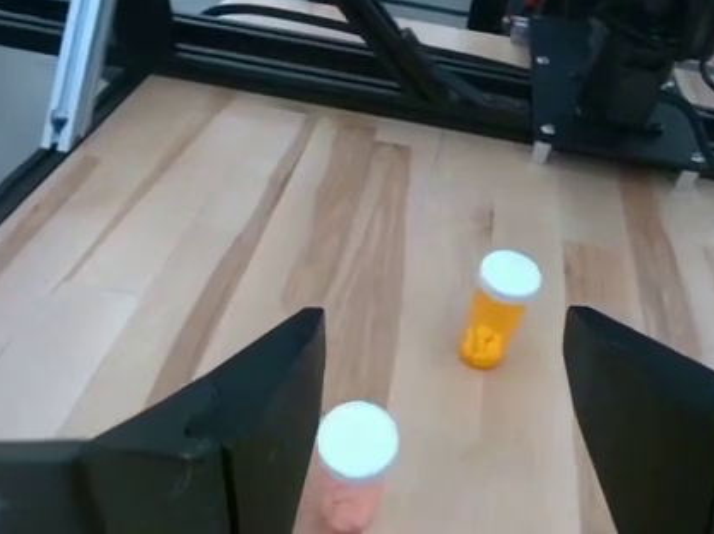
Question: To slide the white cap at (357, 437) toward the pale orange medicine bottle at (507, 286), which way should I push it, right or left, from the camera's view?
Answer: right

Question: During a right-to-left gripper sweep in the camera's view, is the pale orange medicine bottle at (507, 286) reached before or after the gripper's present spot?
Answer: before

